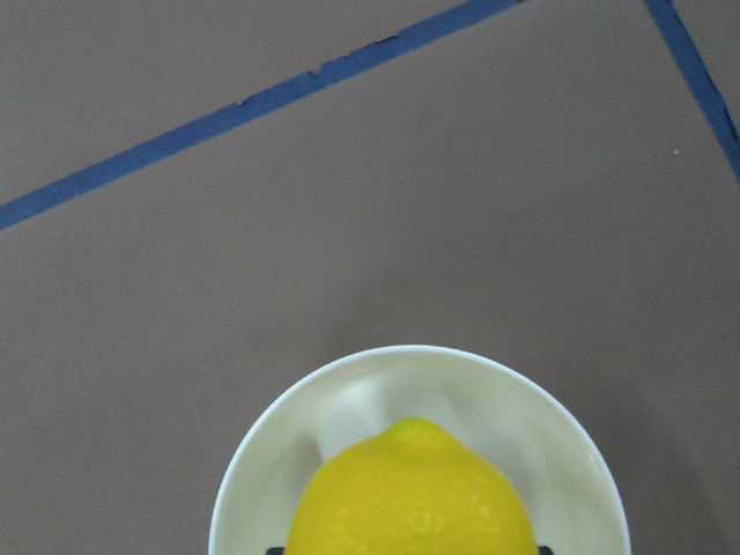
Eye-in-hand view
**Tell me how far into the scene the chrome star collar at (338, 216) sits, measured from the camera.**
There isn't a chrome star collar in this view.

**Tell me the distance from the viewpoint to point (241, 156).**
209mm

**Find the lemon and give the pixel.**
(411, 498)

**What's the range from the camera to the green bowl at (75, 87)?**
I can't answer that: there isn't a green bowl in the photo.

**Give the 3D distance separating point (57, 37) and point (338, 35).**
116mm

